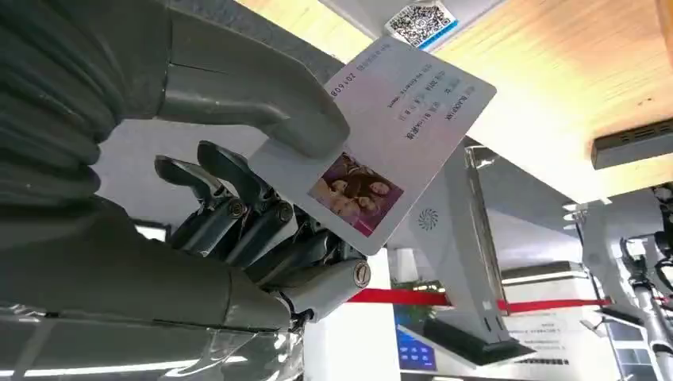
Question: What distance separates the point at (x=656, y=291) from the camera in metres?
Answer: 1.62 metres

